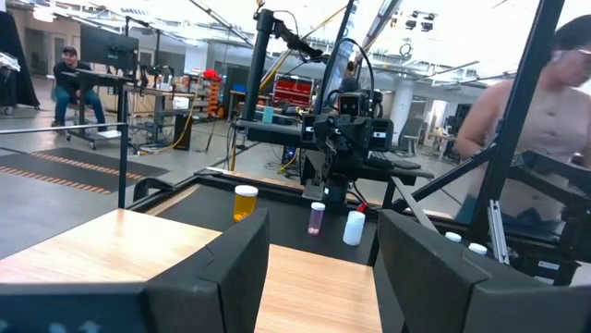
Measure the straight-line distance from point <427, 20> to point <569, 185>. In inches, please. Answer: Roughly 144.7 inches.
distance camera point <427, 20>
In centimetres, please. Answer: 371.6 centimetres.
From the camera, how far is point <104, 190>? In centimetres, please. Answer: That's 217.9 centimetres.
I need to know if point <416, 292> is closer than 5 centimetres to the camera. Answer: no
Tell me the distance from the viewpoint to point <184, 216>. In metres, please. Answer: Roughly 0.670 metres.
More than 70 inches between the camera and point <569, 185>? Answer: no
